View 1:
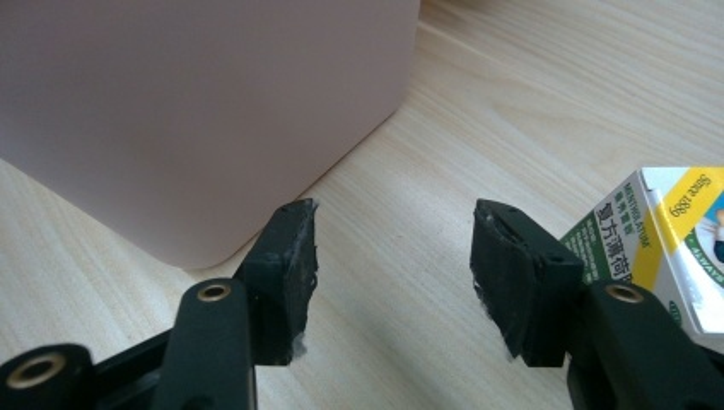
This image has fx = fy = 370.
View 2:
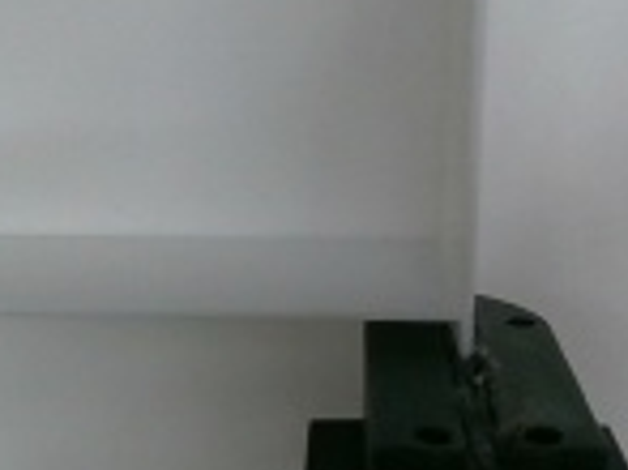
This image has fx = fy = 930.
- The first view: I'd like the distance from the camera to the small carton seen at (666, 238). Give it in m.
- approximately 0.10 m
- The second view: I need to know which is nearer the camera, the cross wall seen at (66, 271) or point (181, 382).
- the cross wall seen at (66, 271)
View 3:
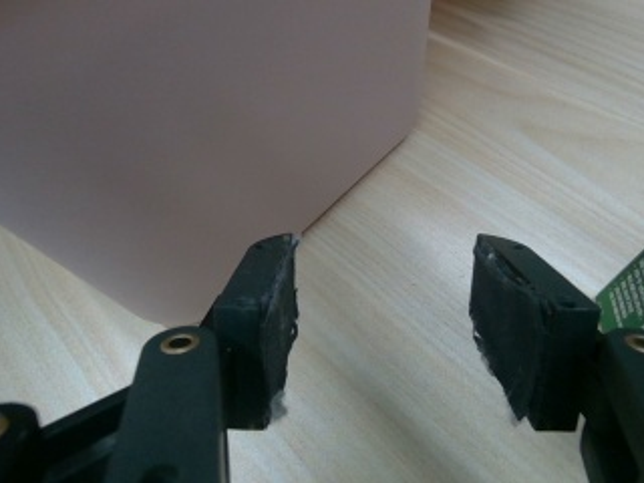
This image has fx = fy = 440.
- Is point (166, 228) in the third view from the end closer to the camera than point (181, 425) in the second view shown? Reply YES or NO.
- YES
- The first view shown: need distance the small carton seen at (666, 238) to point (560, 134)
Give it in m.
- approximately 0.11 m
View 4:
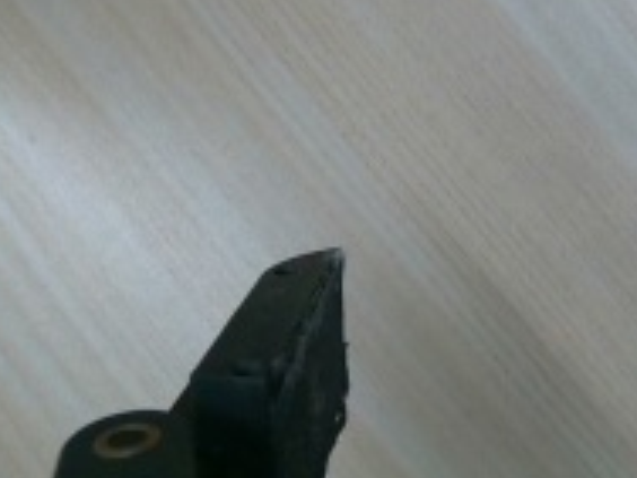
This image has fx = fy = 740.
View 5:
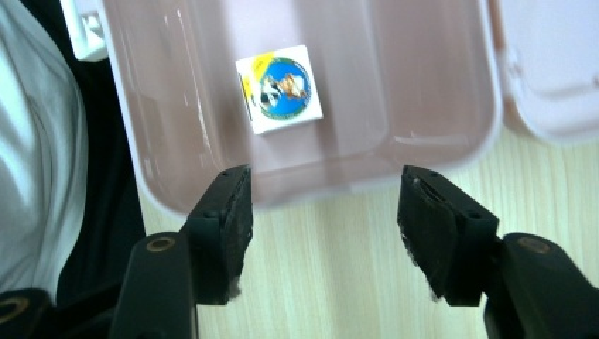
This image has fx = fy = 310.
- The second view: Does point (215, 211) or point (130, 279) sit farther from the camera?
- point (215, 211)
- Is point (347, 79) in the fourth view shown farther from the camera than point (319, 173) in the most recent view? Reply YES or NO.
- NO
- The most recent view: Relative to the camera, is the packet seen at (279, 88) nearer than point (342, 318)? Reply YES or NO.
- YES
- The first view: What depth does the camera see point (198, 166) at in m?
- approximately 0.11 m
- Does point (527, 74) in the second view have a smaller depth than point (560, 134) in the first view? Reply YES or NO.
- YES
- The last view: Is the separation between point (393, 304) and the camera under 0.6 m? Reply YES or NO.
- YES
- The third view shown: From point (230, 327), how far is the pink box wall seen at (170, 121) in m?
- approximately 0.05 m
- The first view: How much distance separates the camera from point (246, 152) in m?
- approximately 0.12 m
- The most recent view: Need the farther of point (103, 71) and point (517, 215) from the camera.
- point (103, 71)
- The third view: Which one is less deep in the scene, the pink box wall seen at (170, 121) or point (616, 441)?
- point (616, 441)
